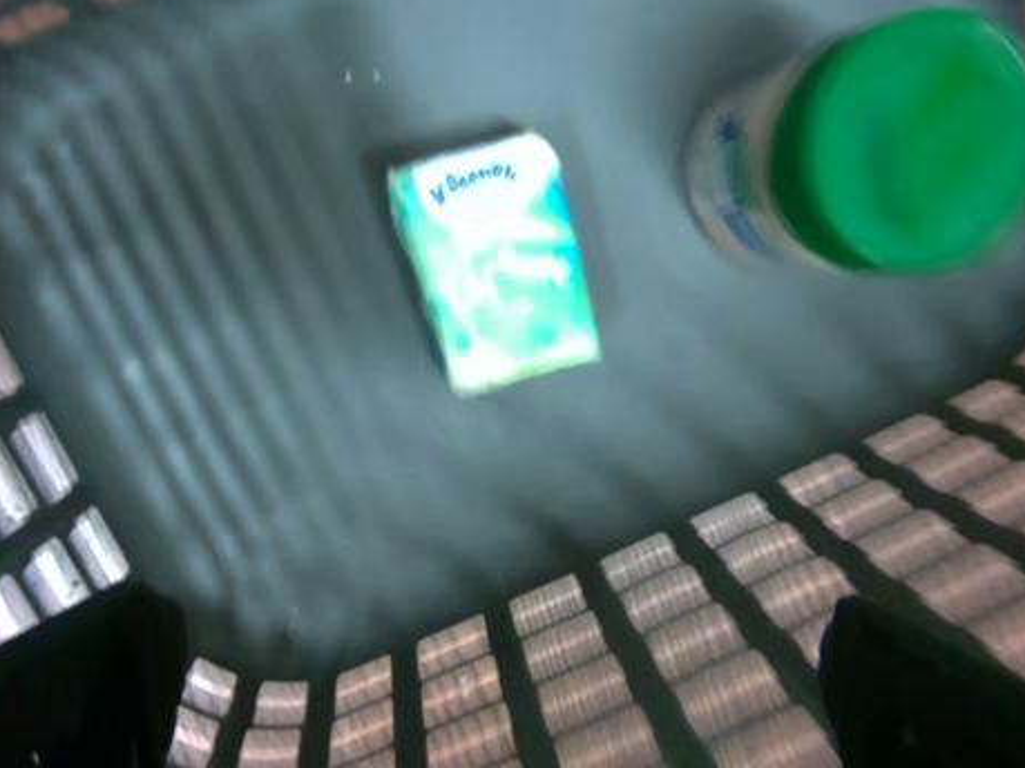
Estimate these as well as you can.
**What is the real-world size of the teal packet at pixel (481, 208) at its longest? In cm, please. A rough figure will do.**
7 centimetres

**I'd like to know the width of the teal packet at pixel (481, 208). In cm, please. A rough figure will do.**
5 centimetres

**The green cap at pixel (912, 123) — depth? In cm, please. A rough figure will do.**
18 centimetres

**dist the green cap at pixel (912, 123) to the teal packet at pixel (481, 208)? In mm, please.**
120 millimetres

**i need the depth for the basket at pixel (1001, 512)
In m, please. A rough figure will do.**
0.21 metres

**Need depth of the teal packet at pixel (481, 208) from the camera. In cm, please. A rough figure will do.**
23 centimetres

